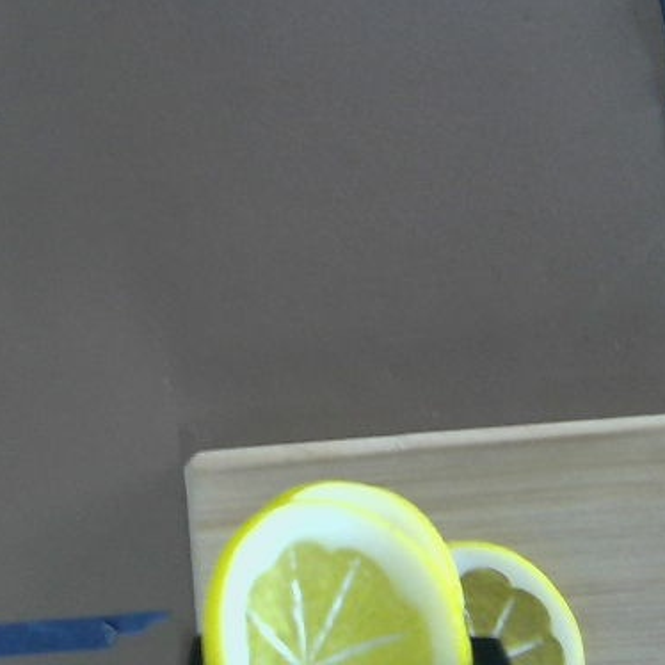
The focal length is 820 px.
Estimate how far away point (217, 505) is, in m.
0.245
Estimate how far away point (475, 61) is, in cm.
26.6
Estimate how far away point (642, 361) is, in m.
0.251
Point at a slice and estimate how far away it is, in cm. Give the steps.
Pixel: (320, 584)
Opposite edges: (212, 581), (445, 581)
Span in pixels = 445 - 212 = 233 px
Real span ≈ 3.7 cm
Depth = focal length * real span / span in pixels = 820 * 3.7 / 233 = 13.0 cm
